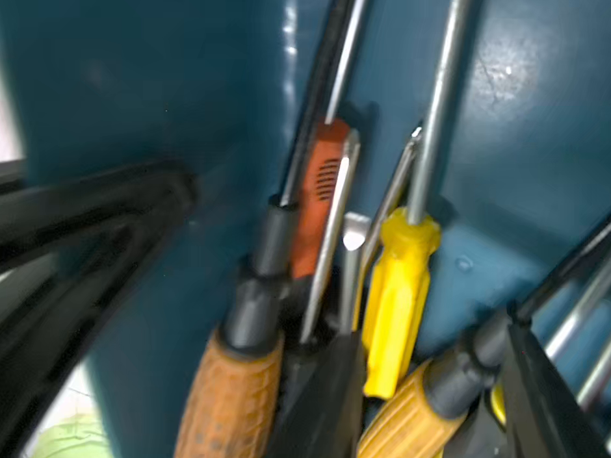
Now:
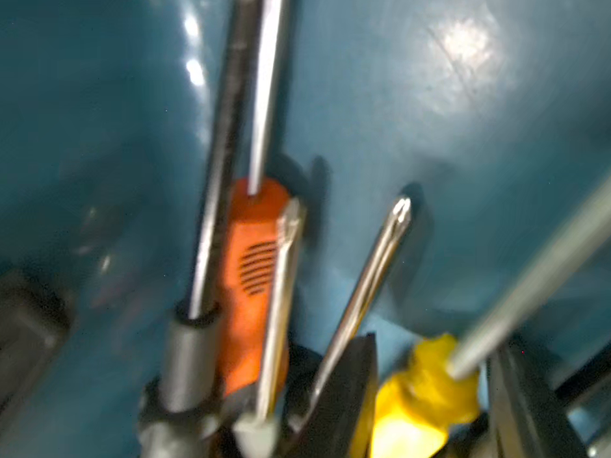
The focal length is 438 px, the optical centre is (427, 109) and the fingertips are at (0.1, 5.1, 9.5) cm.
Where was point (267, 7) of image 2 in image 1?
out of view
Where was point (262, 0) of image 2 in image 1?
out of view
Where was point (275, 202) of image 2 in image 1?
[342, 131]
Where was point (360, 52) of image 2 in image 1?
[410, 30]
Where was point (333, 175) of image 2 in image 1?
[381, 117]
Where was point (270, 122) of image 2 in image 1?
[346, 73]
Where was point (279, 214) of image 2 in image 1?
[344, 139]
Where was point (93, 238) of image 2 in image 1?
[211, 147]
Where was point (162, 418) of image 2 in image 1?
[253, 277]
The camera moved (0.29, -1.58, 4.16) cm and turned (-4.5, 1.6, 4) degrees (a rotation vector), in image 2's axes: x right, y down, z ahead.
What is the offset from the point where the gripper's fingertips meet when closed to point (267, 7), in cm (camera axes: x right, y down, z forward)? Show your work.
In image 1: out of view, so can't triangulate
Estimated depth: about 7.7 cm
Right of the camera = (x - centre x) * depth / focal length = (267 - 427) * 7.7 / 438 = -2.8 cm
Down from the camera = (y - centre y) * depth / focal length = (7 - 109) * 7.7 / 438 = -1.8 cm
From the fingertips = (right, down, depth) - fingertips = (-2.8, -1.8, 7.7) - (0.1, 5.1, 9.5) = (-2.9, -6.9, -1.8) cm
Between the fingers? no
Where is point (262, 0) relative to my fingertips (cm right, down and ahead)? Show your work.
In image 1: out of view, so can't triangulate
Estimated depth: about 7.7 cm
Right of the camera = (x - centre x) * depth / focal length = (262 - 427) * 7.7 / 438 = -2.9 cm
Down from the camera = (y - centre y) * depth / focal length = (0 - 109) * 7.7 / 438 = -1.9 cm
From the fingertips = (right, down, depth) - fingertips = (-2.9, -1.9, 7.7) - (0.1, 5.1, 9.5) = (-3.0, -7.0, -1.8) cm
Between the fingers? no
